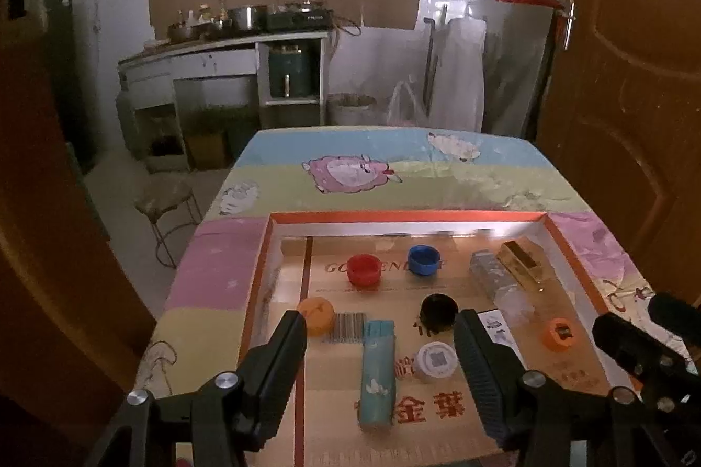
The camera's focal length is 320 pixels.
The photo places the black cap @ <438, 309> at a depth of 9.6 inches.
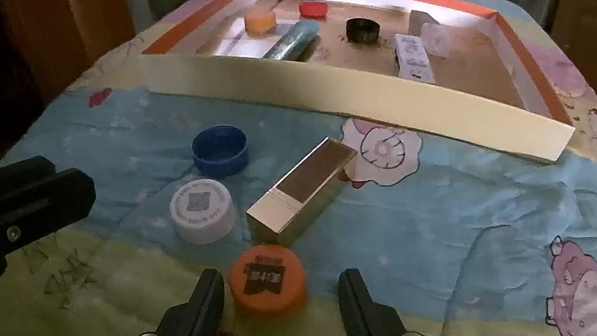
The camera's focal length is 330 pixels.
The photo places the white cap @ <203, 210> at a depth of 5.6 inches.
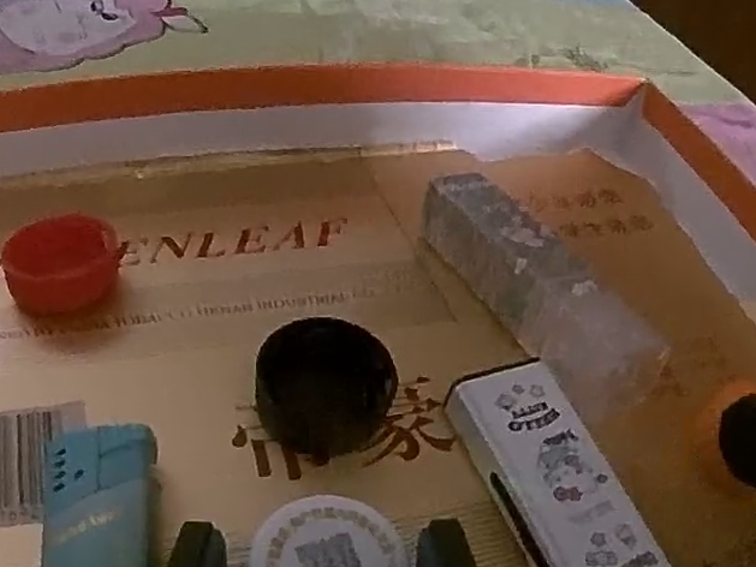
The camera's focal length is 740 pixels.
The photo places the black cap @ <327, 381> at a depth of 6.0 inches.
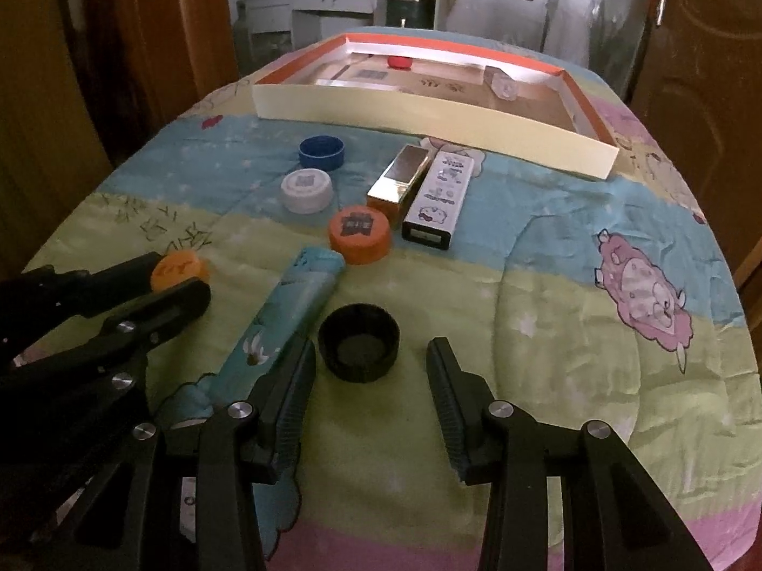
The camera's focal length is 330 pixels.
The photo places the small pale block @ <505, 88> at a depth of 10.9 inches.
